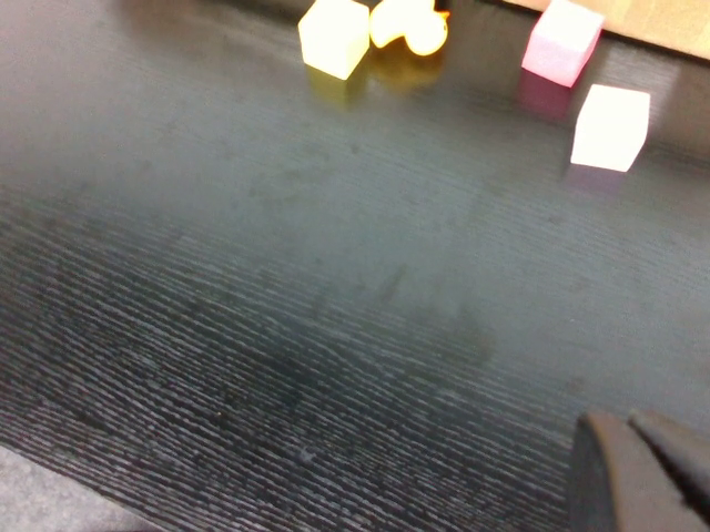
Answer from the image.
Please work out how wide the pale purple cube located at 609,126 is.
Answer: Probably around 1.7 inches.
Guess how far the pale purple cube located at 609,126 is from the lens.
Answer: It's about 16.8 inches away.
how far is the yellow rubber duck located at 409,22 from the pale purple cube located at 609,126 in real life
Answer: Straight line: 6.4 inches.
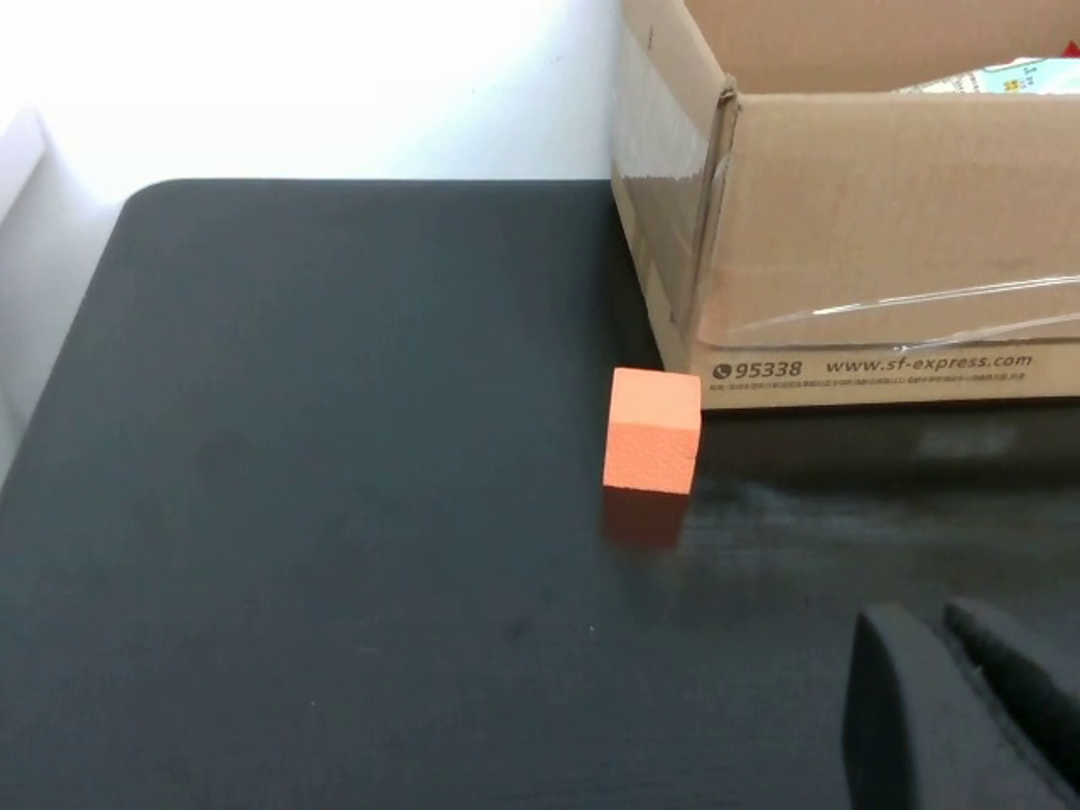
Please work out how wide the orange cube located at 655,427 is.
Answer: Probably around 1.4 inches.
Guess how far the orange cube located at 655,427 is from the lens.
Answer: It's about 16.1 inches away.
